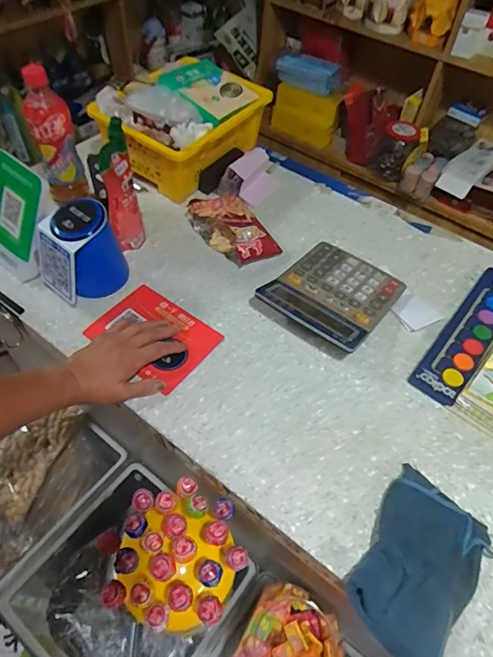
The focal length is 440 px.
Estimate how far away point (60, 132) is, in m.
0.651
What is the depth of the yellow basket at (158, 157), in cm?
81.7
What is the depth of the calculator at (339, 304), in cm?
65.0
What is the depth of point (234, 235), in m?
0.700
